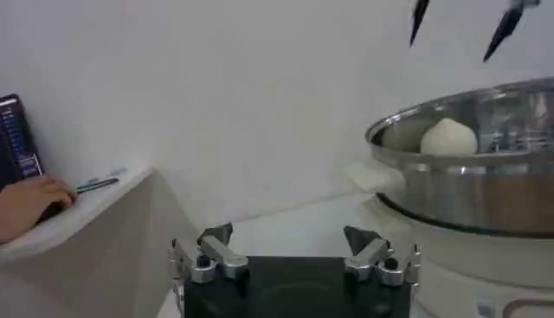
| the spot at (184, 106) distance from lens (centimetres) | 70.4 |
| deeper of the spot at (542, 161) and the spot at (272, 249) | spot at (272, 249) |
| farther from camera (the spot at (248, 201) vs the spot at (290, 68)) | spot at (248, 201) |
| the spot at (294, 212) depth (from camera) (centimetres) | 73.4 |
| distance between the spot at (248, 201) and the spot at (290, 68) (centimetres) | 35.9 |
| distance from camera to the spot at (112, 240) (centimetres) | 82.6 |
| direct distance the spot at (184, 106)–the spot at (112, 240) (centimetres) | 46.1 |
